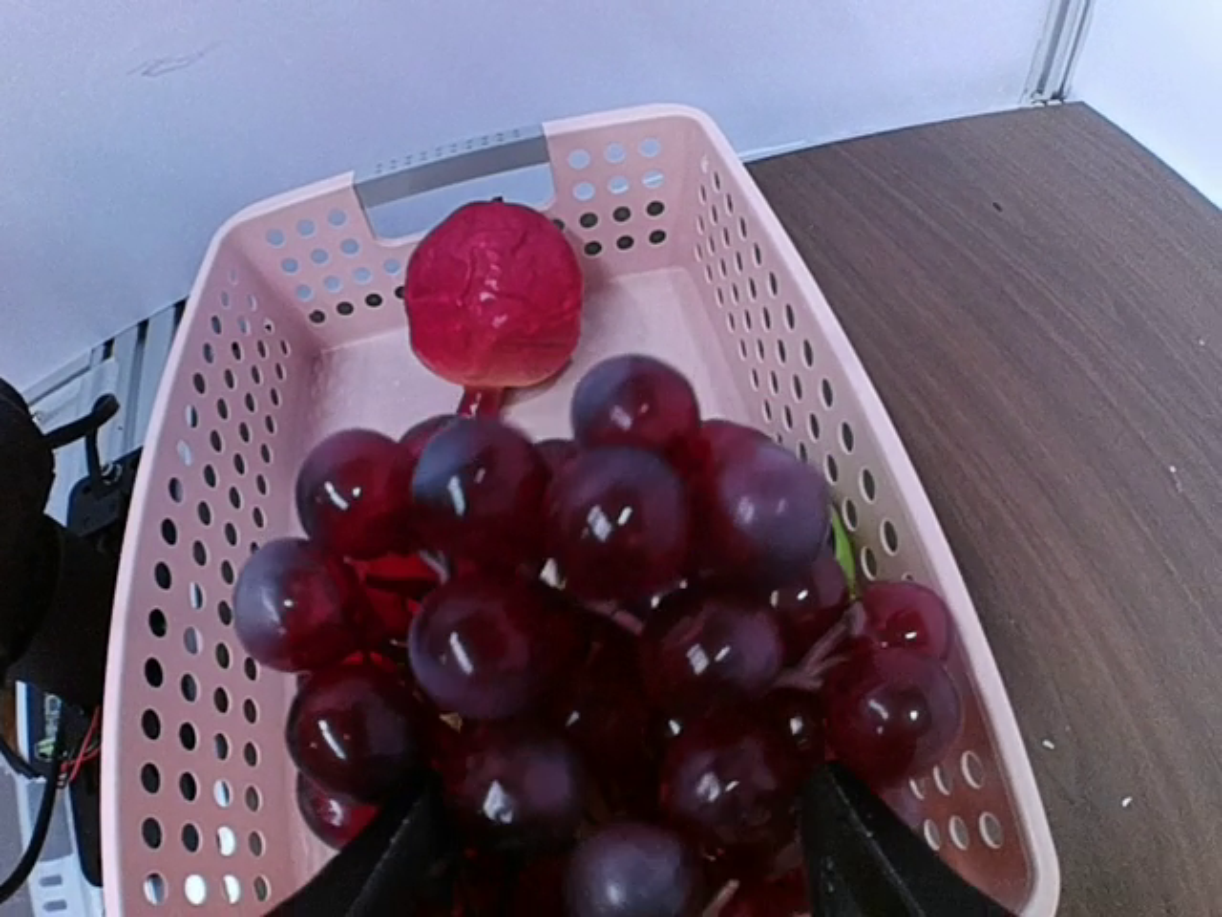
Q1. Tell me if the red fruit located at (493,276) would slide into a 0.03 m opening without touching the sides.
A1. no

